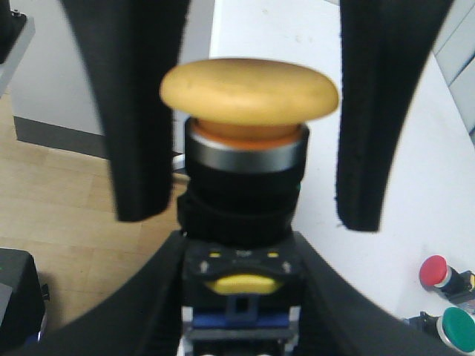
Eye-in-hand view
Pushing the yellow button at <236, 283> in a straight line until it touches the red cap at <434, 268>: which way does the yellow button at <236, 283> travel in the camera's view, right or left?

right

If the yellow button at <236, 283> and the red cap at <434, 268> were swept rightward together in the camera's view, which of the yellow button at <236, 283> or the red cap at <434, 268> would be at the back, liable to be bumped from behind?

the yellow button

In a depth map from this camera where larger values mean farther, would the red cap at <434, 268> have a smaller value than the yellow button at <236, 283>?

no

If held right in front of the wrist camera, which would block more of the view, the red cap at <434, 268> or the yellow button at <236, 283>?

the red cap

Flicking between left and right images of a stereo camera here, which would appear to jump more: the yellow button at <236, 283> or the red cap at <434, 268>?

the yellow button

